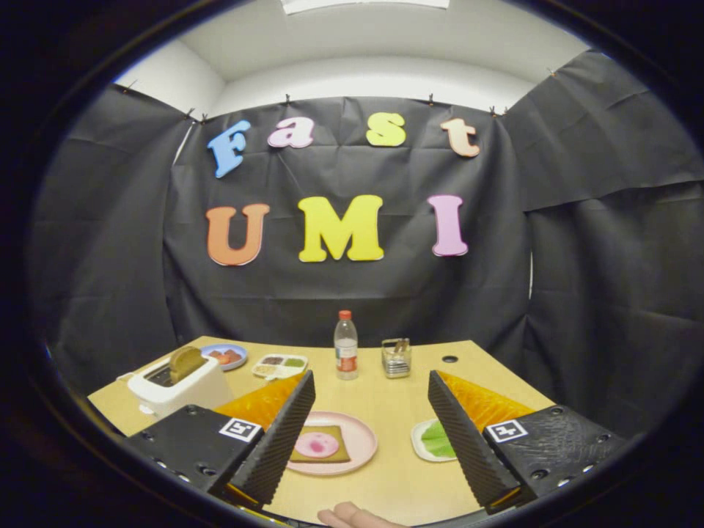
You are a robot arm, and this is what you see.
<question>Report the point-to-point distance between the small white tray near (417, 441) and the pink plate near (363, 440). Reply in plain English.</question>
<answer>The Euclidean distance from the small white tray near (417, 441) to the pink plate near (363, 440) measures 10.0 cm.</answer>
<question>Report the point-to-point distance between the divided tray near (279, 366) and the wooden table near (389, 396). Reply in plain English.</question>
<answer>The Euclidean distance from the divided tray near (279, 366) to the wooden table near (389, 396) measures 35.3 cm.</answer>
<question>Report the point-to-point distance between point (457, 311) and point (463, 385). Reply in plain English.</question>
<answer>The Euclidean distance from point (457, 311) to point (463, 385) measures 97.1 cm.</answer>
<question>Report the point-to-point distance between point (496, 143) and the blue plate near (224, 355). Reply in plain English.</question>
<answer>The Euclidean distance from point (496, 143) to the blue plate near (224, 355) measures 164.0 cm.</answer>
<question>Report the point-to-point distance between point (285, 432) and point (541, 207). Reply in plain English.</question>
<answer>The Euclidean distance from point (285, 432) to point (541, 207) measures 117.7 cm.</answer>
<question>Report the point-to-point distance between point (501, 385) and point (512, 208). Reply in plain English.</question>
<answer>The Euclidean distance from point (501, 385) to point (512, 208) measures 88.8 cm.</answer>
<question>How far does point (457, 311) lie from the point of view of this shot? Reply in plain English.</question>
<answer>As far as I can tell, point (457, 311) is 97.0 cm from the camera.</answer>
